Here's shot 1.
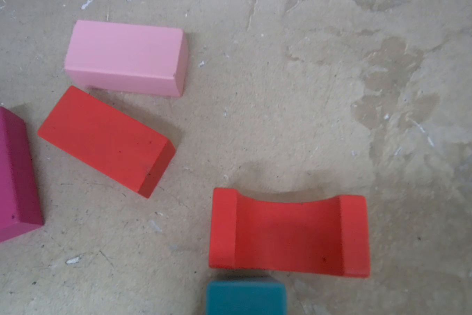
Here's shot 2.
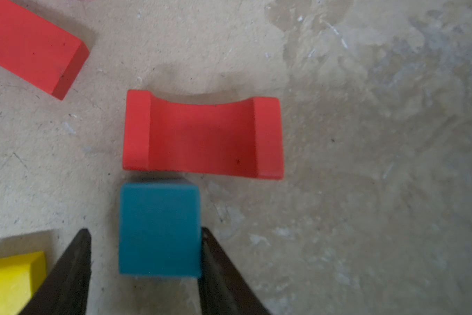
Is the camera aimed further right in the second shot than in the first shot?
yes
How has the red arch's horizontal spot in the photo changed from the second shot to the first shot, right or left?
right
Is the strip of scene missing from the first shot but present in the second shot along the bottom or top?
bottom
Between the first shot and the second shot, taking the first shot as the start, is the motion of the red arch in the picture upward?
yes
